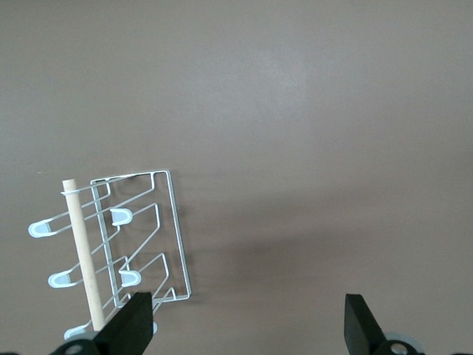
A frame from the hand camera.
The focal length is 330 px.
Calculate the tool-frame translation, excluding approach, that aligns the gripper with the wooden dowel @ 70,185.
left by 22.1cm and up by 3.3cm

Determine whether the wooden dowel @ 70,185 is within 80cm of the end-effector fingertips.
yep

